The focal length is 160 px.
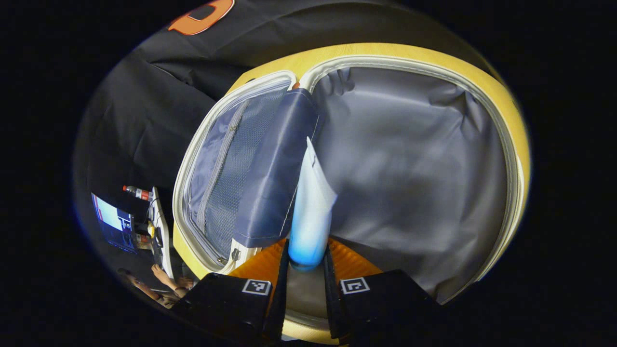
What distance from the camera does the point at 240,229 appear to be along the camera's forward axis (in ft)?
0.347

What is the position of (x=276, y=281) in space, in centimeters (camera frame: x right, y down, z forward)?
(-1.8, 7.0, 6.7)

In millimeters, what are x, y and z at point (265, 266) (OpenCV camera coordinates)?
(-28, 69, 82)

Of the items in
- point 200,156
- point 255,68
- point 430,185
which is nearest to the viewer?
point 430,185

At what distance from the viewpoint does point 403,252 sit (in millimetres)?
97

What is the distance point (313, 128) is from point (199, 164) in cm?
20.6

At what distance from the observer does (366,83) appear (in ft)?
0.480

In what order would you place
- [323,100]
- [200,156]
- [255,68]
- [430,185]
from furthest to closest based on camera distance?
[255,68]
[200,156]
[323,100]
[430,185]

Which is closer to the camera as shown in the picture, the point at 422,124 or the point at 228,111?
the point at 422,124

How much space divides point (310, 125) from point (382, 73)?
116 millimetres

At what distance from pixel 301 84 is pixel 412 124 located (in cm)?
12.9

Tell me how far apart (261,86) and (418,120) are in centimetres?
21.6

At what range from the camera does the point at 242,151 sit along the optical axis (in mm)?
171

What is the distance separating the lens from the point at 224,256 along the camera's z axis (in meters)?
0.130

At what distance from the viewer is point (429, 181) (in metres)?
0.110

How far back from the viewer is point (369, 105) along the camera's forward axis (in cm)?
15.6

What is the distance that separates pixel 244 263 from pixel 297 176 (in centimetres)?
8.8

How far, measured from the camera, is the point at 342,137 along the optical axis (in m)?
0.160

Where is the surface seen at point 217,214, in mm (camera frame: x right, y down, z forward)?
(-111, 54, 159)

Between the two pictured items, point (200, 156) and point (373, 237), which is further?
point (200, 156)

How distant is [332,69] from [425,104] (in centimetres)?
12.1

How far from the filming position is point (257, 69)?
0.350 metres

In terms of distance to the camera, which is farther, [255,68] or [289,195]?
[255,68]
